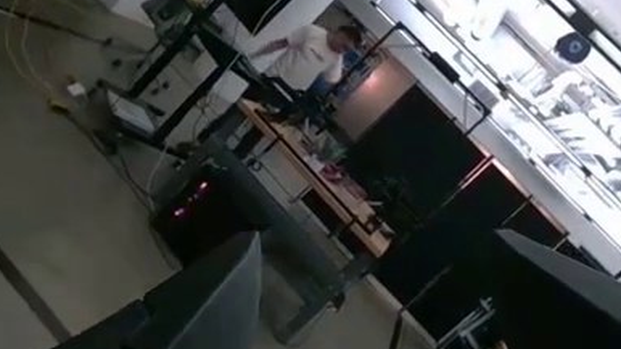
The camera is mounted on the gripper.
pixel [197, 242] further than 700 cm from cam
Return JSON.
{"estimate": false}

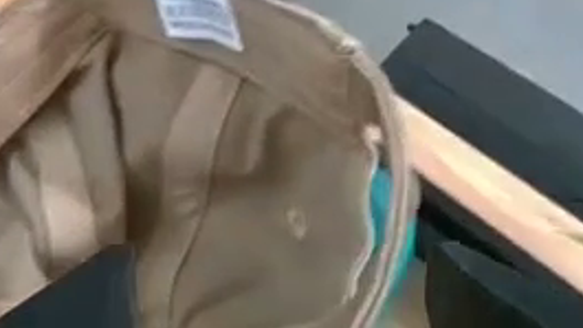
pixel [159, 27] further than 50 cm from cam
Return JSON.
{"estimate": false}

